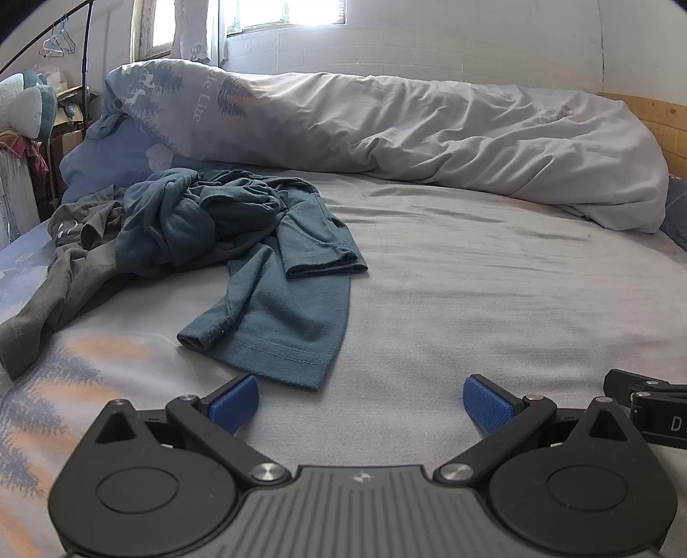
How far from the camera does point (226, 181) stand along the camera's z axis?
39.4 cm

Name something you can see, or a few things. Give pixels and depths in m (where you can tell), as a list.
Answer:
- grey garment [56, 274]
- bunched grey duvet [408, 142]: 0.521 m
- clothes rack [86, 68]
- crumpled teal long-sleeved shirt [257, 257]: 0.232 m
- bed sheet [472, 300]: 0.214 m

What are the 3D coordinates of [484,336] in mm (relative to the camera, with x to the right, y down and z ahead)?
(75, 22, 183)

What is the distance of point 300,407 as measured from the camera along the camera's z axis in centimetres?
14.1

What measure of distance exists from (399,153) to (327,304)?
40.0 cm

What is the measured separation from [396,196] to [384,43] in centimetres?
90.2

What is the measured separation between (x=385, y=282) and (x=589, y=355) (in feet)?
0.501

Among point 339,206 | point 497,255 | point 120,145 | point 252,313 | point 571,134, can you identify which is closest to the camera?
point 252,313

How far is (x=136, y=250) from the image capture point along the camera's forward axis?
207 millimetres

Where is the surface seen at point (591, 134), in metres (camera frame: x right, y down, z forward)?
(0.495, -0.357, 0.483)

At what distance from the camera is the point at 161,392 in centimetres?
13.8

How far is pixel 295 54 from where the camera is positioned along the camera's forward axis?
2.978 feet

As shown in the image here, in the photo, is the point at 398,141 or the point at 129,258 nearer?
the point at 129,258

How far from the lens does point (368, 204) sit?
390mm

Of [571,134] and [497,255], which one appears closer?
[497,255]

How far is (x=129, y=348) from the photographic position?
0.163 m

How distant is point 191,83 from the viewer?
480 mm

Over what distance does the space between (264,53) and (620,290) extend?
128.7cm
